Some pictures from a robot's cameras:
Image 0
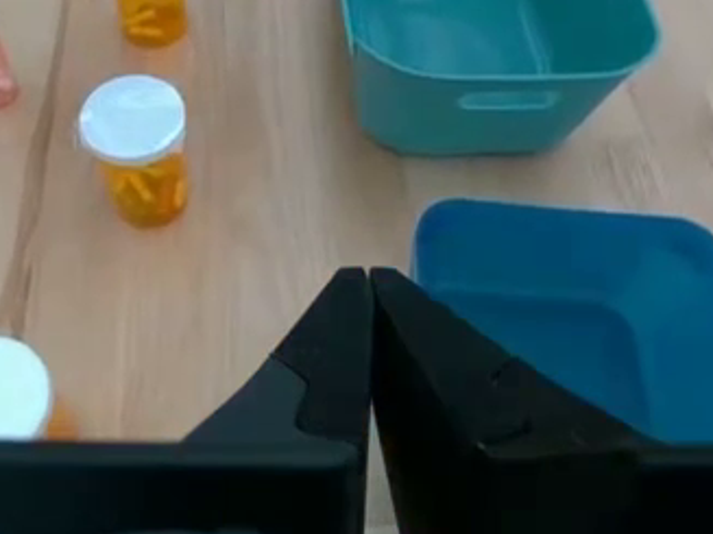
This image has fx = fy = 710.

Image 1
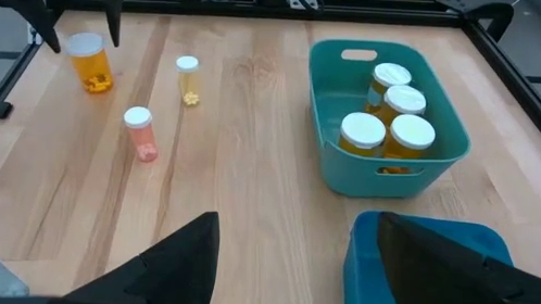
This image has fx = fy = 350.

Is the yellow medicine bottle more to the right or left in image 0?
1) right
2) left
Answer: 2
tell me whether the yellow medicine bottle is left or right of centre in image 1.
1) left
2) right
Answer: 2
